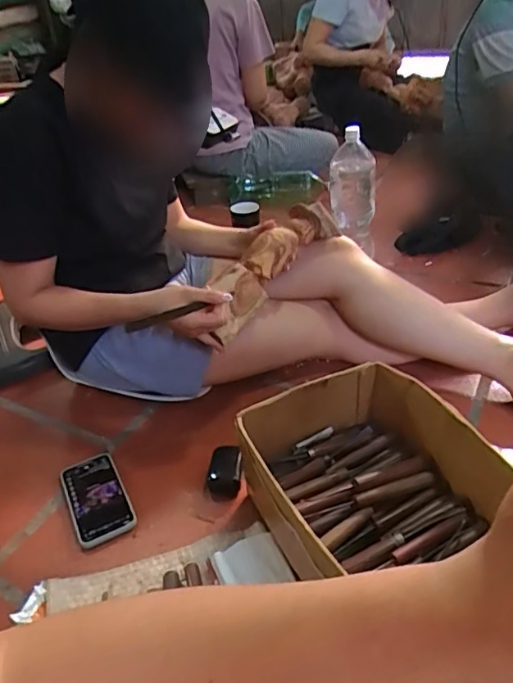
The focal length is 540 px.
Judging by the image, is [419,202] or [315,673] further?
[419,202]

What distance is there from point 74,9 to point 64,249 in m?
0.416

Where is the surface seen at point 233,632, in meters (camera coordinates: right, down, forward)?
(-0.009, 0.107, 0.198)

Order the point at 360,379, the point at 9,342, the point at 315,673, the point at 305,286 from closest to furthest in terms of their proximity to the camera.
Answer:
the point at 315,673
the point at 360,379
the point at 305,286
the point at 9,342

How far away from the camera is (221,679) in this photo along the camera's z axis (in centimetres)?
19.3

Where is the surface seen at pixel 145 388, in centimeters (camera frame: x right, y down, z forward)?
(-18.9, 8.0, 92.0)

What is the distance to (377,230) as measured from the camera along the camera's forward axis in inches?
63.14

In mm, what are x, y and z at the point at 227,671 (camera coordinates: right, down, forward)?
(-10, 118, 193)

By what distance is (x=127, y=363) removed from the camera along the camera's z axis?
2.953ft

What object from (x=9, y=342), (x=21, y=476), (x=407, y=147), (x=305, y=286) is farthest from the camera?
(x=407, y=147)

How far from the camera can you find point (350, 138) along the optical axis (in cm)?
113.0

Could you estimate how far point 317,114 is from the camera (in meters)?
2.023

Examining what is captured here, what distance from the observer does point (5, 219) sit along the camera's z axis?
945 mm

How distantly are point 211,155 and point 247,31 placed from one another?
35.1 centimetres

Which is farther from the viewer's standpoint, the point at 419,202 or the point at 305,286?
the point at 419,202

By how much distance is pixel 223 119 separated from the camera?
2.621 ft

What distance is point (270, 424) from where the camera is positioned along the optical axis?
703 mm

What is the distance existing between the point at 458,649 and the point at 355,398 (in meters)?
0.591

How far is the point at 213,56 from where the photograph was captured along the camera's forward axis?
1.359 metres

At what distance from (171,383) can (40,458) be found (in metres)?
0.238

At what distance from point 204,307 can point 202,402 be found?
234 millimetres

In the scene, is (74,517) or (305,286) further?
(305,286)

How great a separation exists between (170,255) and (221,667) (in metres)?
0.821
